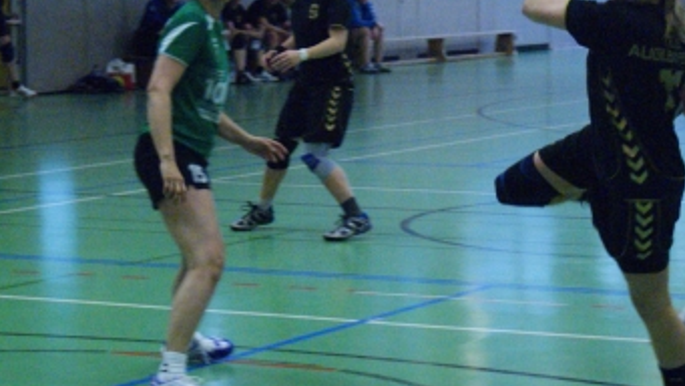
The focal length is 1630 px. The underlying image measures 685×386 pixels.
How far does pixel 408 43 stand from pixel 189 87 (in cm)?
2473

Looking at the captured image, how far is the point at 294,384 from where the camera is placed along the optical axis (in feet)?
21.9

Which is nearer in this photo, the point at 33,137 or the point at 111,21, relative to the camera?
the point at 33,137

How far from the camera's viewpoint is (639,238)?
17.8ft

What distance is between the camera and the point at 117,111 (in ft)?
69.2

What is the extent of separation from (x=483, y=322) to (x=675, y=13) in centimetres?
280

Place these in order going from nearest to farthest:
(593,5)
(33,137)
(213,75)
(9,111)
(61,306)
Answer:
(593,5), (213,75), (61,306), (33,137), (9,111)

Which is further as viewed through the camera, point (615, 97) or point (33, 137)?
point (33, 137)

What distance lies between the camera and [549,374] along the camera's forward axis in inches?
267

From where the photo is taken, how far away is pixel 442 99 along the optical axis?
2249cm

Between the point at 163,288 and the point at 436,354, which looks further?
the point at 163,288

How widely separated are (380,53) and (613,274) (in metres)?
20.2

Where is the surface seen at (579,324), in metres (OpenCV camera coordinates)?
(1.14, 0.64, 7.85)

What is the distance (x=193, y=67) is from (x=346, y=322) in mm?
1865

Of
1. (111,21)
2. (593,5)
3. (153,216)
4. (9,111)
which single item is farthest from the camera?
(111,21)

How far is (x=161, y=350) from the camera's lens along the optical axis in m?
7.11

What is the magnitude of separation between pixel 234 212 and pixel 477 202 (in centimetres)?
185

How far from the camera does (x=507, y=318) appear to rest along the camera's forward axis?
26.3 ft

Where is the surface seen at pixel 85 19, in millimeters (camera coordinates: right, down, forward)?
(-3928, -2655, 24860)

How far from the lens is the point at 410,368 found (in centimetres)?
692

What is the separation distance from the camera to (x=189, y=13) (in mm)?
6539

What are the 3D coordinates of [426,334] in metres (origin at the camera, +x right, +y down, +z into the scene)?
(0.40, 0.66, 7.62)

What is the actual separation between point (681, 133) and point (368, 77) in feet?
33.4
